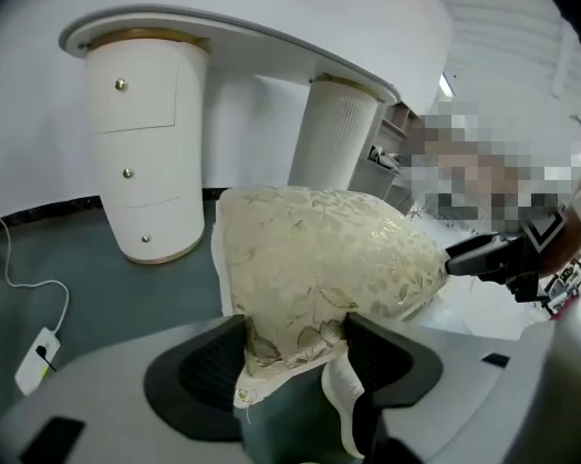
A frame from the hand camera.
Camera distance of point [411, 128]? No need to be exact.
106 cm from the camera.
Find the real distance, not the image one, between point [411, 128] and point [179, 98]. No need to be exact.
About 157 cm apart.
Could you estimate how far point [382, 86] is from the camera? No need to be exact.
Approximately 38 cm.
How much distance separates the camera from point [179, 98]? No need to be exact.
I'd estimate 31 cm.
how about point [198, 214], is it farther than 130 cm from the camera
no
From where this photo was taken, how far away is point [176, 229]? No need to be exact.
The depth is 51 cm.
